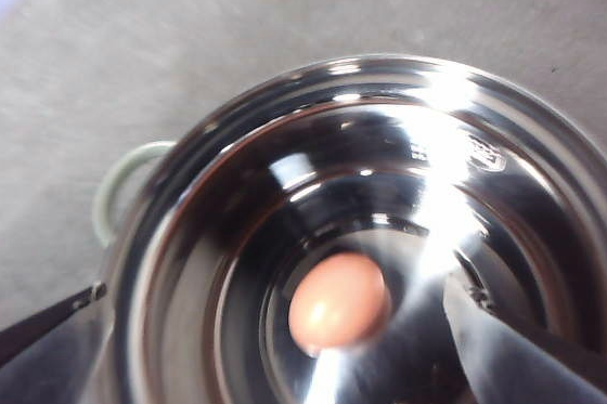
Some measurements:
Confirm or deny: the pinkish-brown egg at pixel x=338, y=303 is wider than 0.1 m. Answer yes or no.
No.
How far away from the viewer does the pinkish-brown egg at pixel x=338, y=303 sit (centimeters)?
About 25.4 cm.
